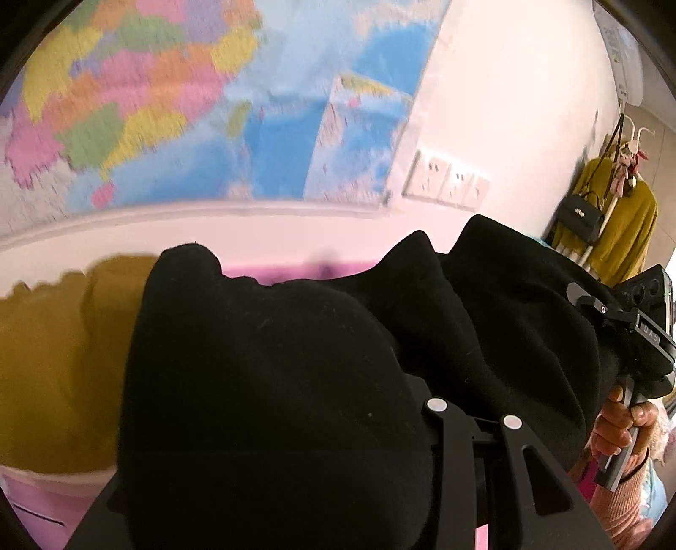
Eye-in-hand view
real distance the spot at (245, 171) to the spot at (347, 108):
16.0 centimeters.
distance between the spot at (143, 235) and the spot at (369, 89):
36.1 centimeters.
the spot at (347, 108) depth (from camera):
29.0 centimeters.
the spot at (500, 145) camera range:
44.6 centimeters.
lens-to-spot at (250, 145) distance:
26.8 centimeters.
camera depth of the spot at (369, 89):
28.0 centimeters.
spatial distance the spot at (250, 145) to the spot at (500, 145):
53.5 centimeters.
